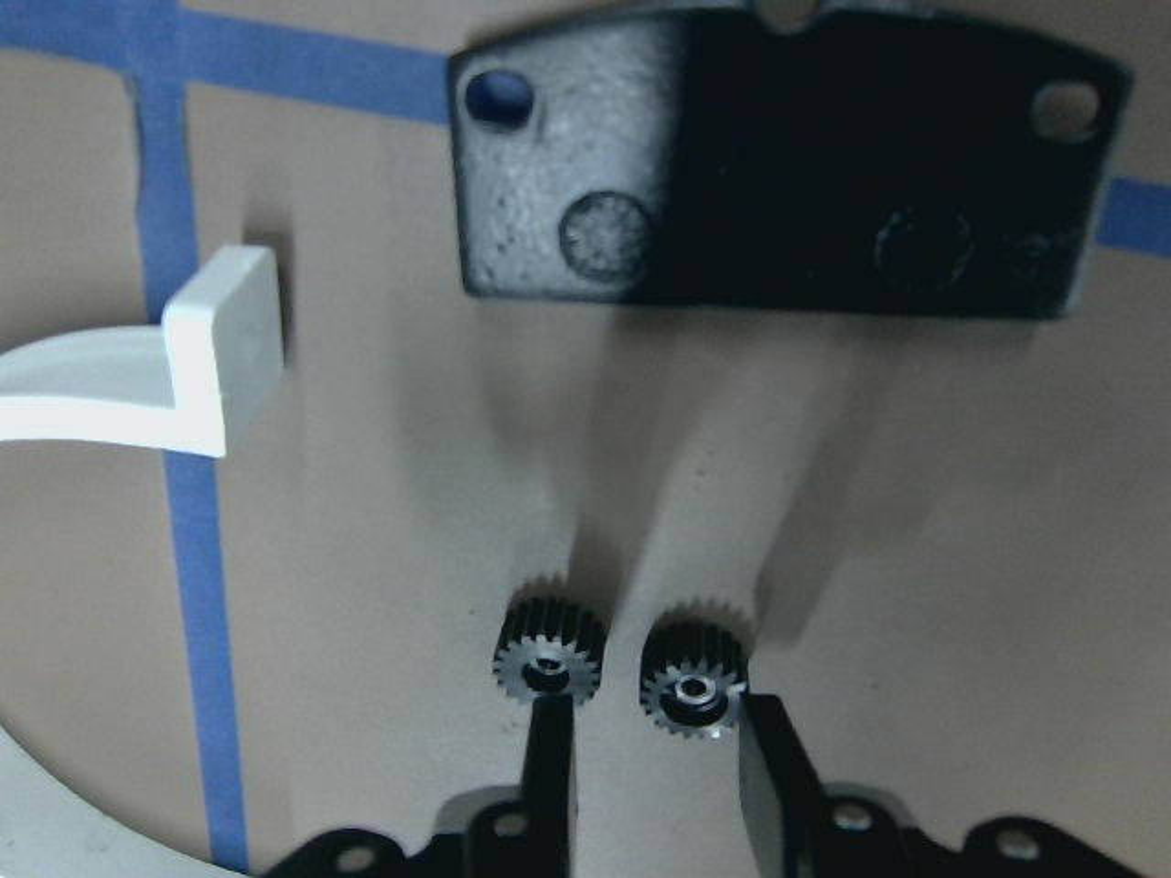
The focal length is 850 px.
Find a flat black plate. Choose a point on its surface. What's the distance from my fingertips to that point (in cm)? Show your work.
Where the fingertips would meet: at (656, 746), depth ≈ 16.0 cm
Flat black plate: at (789, 174), depth ≈ 11.6 cm
Ahead = object depth - fingertip depth = 11.6 - 16.0 = -4.4 cm
Right of the fingertips ≈ 1.5 cm
Down from the fingertips ≈ -9.4 cm
Distance = √(ahead² + right² + down²) = √((-4.4)² + 1.5² + (-9.4)²) = 10.5 cm
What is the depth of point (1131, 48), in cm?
11.4
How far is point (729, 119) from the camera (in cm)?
11.4
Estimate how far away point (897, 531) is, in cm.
15.5
